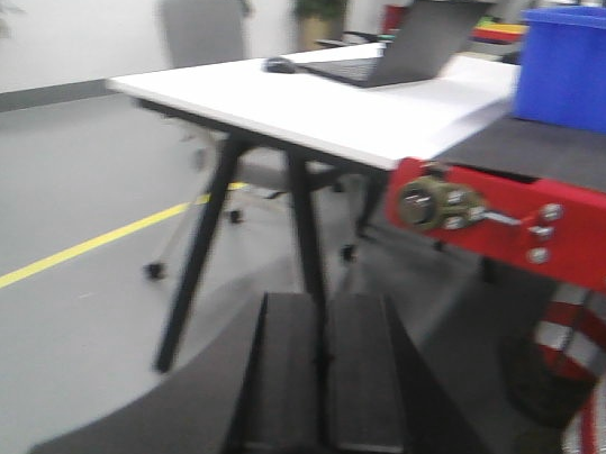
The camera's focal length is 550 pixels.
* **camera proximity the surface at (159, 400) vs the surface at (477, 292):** the surface at (159, 400)
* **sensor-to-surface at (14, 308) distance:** 1.78m
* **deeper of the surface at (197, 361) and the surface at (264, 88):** the surface at (264, 88)
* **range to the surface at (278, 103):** 1.09m
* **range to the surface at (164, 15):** 1.70m
